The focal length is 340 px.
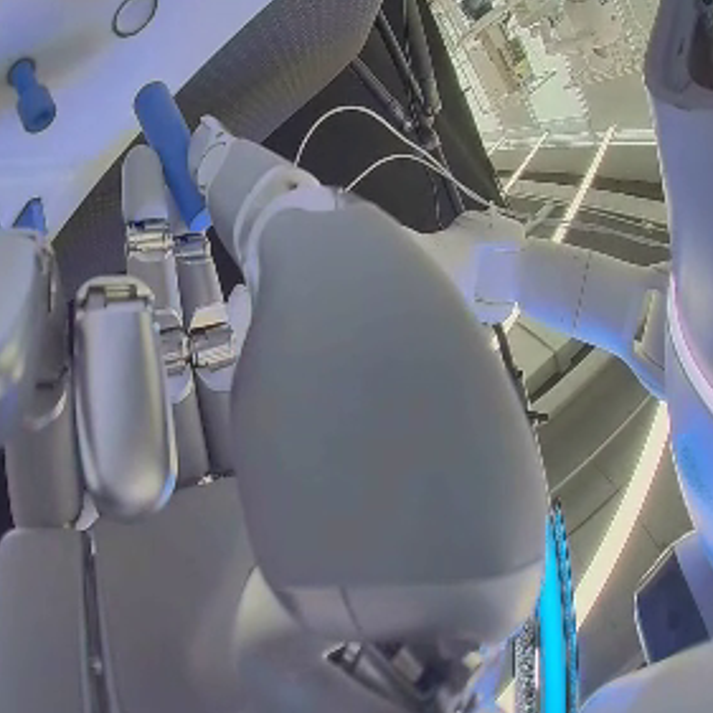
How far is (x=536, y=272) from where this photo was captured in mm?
438

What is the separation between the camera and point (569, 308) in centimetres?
41.8

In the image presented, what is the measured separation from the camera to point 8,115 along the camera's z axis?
0.069 m

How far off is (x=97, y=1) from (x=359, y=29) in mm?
406

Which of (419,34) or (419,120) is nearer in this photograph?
(419,34)

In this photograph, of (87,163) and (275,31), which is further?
(275,31)

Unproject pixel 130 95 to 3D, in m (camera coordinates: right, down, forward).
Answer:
(-0.122, -0.115, 0.136)

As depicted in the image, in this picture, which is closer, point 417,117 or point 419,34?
point 419,34

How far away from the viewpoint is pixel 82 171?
0.517ft

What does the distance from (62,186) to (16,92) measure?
0.385 feet

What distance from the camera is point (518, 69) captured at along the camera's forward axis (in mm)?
2906

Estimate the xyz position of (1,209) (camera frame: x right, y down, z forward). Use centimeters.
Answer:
(-18.1, -5.3, 10.4)

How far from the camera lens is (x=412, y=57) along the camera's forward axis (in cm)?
57.8

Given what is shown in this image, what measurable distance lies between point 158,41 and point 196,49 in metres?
0.044

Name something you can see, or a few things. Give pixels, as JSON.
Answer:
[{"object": "small ring", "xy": [133, 13]}, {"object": "blue peg", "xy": [161, 148]}]

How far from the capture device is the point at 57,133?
0.346 feet

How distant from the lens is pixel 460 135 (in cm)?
138.2

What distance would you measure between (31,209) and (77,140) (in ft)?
0.143
